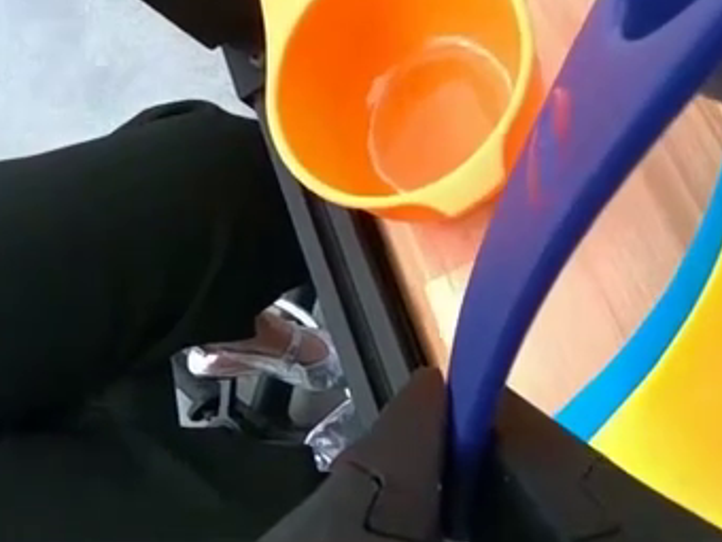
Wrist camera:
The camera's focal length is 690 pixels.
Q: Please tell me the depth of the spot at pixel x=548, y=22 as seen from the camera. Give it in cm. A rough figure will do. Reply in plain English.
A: Around 20cm.
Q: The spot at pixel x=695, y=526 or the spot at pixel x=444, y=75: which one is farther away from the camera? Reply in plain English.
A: The spot at pixel x=444, y=75 is further away.
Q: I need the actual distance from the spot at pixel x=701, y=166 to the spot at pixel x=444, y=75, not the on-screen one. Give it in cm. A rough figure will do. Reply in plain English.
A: That's roughly 8cm.
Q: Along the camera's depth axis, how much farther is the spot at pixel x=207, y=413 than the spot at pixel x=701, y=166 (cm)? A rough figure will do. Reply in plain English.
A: Roughly 77cm farther from the camera.
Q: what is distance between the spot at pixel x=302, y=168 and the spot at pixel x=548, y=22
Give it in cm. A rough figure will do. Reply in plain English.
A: About 9cm.
